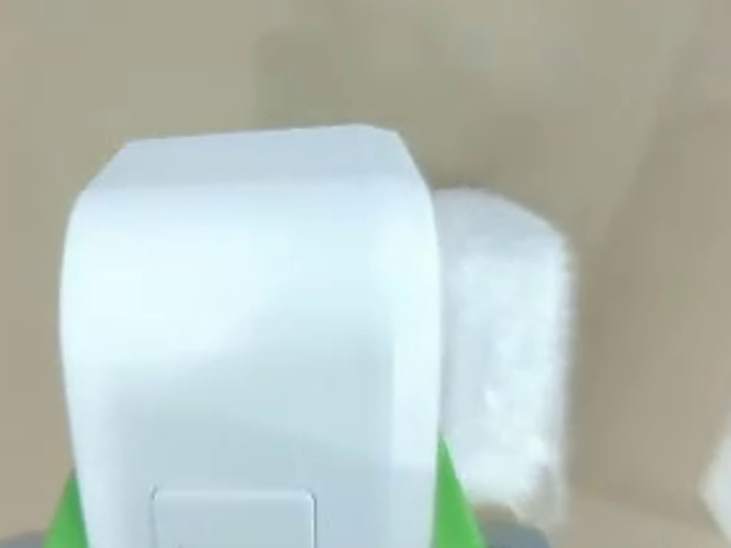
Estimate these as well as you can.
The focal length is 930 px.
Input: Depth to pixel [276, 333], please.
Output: Roughly 10 cm.
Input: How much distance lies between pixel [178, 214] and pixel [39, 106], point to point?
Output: Roughly 39 cm.
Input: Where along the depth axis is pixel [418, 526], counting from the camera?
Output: Roughly 11 cm.
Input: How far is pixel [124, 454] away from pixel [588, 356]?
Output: Roughly 46 cm.
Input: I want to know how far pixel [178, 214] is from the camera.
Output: Roughly 10 cm.
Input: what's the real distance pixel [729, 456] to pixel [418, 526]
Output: Roughly 49 cm.
